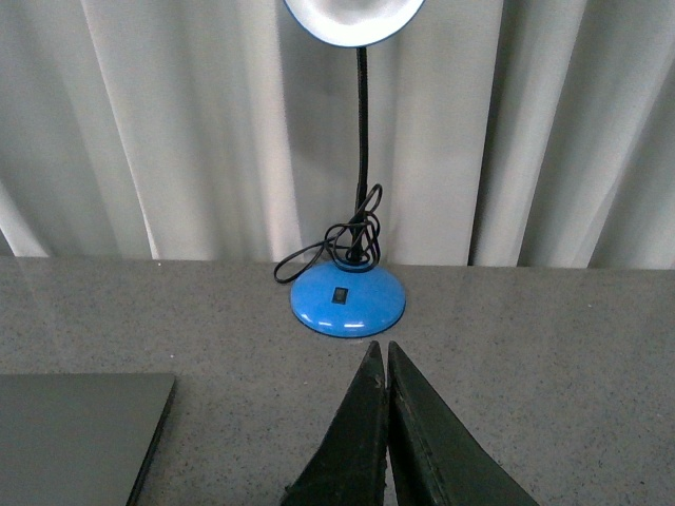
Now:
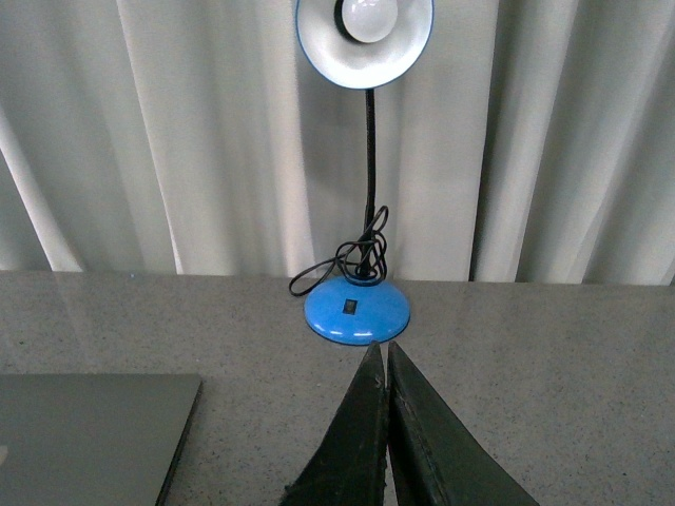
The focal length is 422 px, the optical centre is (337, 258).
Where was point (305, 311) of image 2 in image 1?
[291, 300]
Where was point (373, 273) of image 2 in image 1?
[366, 258]
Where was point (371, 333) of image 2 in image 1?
[363, 324]
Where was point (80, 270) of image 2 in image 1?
[45, 255]
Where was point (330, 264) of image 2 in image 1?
[319, 247]
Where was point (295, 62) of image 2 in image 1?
[277, 19]
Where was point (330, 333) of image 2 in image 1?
[318, 324]
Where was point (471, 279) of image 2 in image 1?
[471, 264]
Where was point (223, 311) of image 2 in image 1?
[201, 300]
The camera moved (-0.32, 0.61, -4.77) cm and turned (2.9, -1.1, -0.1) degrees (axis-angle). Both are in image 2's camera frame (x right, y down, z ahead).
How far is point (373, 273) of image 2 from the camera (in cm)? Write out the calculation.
In image 1: (366, 258)
Lens distortion: small
With the camera's turn undone = (366, 258) rotated by (-2.9, 1.1, 0.1) degrees = (374, 279)
Disparity in y = 279 - 273 = 6 px, too small to triangulate
Depth by eye ≈ 58.6 cm
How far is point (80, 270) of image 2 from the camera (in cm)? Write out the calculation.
In image 1: (45, 255)
Lens distortion: small
With the camera's turn undone = (45, 255) rotated by (-2.9, 1.1, 0.1) degrees = (57, 276)
Disparity in x = 57 - 80 = -23 px
Pixels from centre = 57 - 337 = -280 px
Depth = (focal length * move right - pixels from centre * move ahead) / disparity = (422 * (-0.32) - (-280) * (-4.77)) / (-23) = (-135.04 - 1335.6) / (-23) = -1470.64 / (-23) = 63.9 cm
